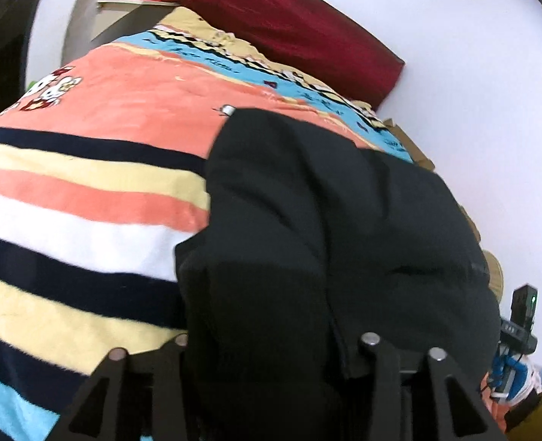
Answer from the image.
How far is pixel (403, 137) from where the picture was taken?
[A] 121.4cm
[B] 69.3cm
[A]
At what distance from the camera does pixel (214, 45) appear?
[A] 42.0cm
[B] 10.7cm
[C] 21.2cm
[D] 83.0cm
[D]
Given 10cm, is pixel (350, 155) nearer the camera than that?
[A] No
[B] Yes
[A]
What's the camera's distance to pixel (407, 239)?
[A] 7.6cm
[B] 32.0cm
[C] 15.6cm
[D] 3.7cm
[C]
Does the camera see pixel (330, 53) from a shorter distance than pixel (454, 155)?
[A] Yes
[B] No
[B]
